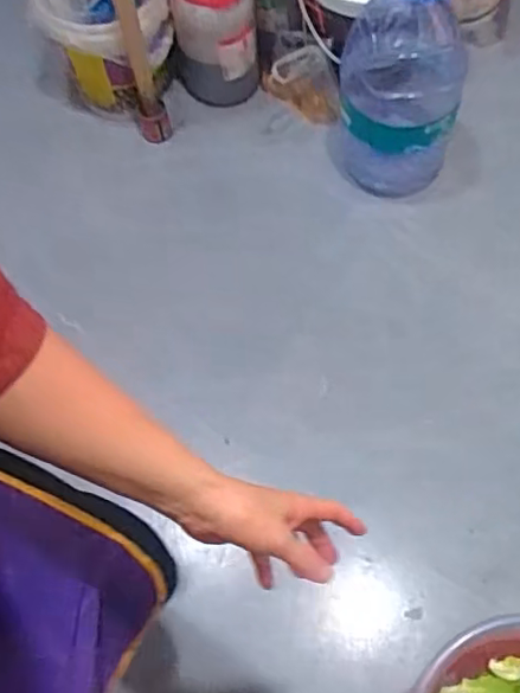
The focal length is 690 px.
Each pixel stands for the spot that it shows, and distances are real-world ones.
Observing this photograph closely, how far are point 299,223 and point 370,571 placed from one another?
80.2 centimetres

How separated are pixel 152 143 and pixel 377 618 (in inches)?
48.52

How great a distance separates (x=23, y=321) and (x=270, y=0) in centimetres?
147.4

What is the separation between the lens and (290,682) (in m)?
1.125

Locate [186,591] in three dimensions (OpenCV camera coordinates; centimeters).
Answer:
(-13.0, 44.1, 121.6)

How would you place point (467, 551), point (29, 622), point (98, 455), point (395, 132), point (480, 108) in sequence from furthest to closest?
point (480, 108)
point (395, 132)
point (467, 551)
point (29, 622)
point (98, 455)

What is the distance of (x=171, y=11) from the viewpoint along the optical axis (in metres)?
1.785

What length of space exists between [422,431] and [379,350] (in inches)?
7.96

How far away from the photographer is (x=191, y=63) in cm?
180.8

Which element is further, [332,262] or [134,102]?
[134,102]

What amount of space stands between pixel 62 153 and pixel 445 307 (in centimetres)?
109.9

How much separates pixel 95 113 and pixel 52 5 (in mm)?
224

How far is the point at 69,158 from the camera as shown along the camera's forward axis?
6.429ft

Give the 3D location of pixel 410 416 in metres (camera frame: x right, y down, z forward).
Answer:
(0.307, 0.143, 1.376)

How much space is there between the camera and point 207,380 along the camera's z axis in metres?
1.494

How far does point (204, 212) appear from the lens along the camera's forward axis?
5.660 ft

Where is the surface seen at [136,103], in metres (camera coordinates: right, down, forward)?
(-0.271, -0.543, 1.759)

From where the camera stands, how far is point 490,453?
1315 mm

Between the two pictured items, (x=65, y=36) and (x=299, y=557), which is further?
(x=65, y=36)

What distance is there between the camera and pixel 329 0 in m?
1.604

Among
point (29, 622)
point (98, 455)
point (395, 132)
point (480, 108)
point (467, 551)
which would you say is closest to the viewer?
point (98, 455)

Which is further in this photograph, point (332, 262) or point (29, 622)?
point (332, 262)

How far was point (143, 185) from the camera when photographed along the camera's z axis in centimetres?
180.0
